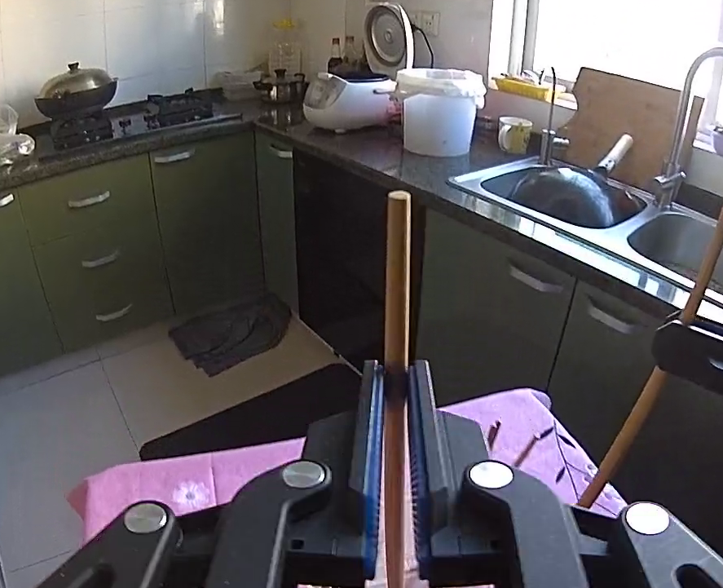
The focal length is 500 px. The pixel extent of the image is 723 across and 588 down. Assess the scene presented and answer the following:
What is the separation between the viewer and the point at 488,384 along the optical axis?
115.6 centimetres

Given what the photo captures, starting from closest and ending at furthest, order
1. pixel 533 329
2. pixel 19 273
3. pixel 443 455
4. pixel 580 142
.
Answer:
pixel 443 455 → pixel 533 329 → pixel 580 142 → pixel 19 273

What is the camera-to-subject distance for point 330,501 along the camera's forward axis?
0.264ft

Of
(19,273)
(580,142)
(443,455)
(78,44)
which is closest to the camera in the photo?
(443,455)

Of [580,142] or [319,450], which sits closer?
[319,450]

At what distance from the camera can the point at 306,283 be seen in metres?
1.77

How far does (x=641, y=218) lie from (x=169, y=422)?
1488 mm

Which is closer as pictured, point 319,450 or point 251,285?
point 319,450

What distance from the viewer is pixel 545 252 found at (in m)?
0.88

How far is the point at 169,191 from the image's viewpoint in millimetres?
1630

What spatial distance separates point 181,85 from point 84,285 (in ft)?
3.22

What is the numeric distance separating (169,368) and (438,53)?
1510 mm

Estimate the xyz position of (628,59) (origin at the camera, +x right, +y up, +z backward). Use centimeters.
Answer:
(78.8, 68.6, -121.9)

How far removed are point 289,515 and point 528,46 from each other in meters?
1.74

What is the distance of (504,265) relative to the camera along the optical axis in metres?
0.98

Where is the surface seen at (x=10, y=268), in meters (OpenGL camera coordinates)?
(-1.176, 0.059, -1.376)

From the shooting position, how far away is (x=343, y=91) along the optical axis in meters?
1.41

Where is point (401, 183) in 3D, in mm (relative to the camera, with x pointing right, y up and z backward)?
(92, 258, -1149)

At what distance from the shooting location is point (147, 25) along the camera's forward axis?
176.1 centimetres

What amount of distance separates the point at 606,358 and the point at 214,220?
1.44 metres

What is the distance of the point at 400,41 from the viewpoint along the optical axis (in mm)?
1472

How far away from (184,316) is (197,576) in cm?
203.5

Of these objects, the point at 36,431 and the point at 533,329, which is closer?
the point at 533,329
